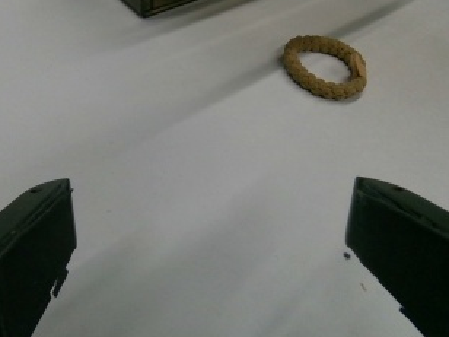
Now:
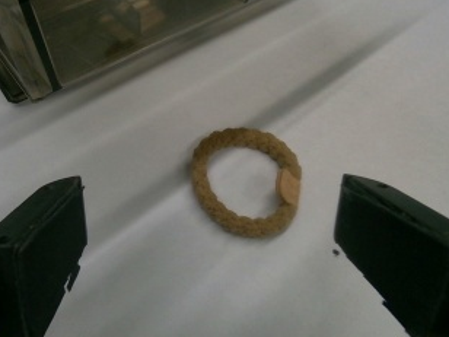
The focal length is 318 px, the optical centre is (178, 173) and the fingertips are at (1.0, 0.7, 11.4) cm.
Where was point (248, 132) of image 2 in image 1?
[322, 38]
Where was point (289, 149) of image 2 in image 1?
[354, 50]
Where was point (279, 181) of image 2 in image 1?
[353, 61]
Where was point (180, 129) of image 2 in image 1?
[268, 39]
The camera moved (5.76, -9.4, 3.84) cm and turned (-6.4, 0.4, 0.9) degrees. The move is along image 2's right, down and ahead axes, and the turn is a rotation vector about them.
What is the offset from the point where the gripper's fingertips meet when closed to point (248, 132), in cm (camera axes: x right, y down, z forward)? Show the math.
Match in image 1: (322, 38)
Lens distortion: small
Corrected for the turn = (322, 38) rotated by (6.4, -0.4, -0.9) degrees = (325, -8)
Parallax in y = -8 - 132 = -140 px
Pixels from centre = -8 - 173 = -181 px
Depth = (focal length * move down - pixels from centre * move ahead) / parallax = (318 * (-9.4) - (-181) * 3.84) / (-140) = (-2989.2 - (-695.04)) / (-140) = -2294.16 / (-140) = 16.4 cm
Right of the camera = (x - centre x) * depth / focal length = (248 - 178) * 16.4 / 318 = 3.6 cm
Down from the camera = (y - centre y) * depth / focal length = (132 - 173) * 16.4 / 318 = -2.1 cm
From the fingertips = (right, down, depth) - fingertips = (3.6, -2.1, 16.4) - (1.0, 0.7, 11.4) = (2.6, -2.8, 5.0) cm
Between the fingers? no
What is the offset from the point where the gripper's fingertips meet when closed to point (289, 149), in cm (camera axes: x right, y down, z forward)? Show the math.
Match in image 1: (354, 50)
Lens distortion: small
Corrected for the turn = (354, 50) rotated by (6.4, -0.4, -0.9) degrees = (358, 5)
Parallax in y = 5 - 149 = -144 px
Pixels from centre = 5 - 173 = -168 px
Depth = (focal length * move down - pixels from centre * move ahead) / parallax = (318 * (-9.4) - (-168) * 3.84) / (-144) = (-2989.2 - (-645.12)) / (-144) = -2344.08 / (-144) = 16.3 cm
Right of the camera = (x - centre x) * depth / focal length = (289 - 178) * 16.3 / 318 = 5.7 cm
Down from the camera = (y - centre y) * depth / focal length = (149 - 173) * 16.3 / 318 = -1.2 cm
From the fingertips = (right, down, depth) - fingertips = (5.7, -1.2, 16.3) - (1.0, 0.7, 11.4) = (4.7, -1.9, 4.9) cm
Between the fingers? no
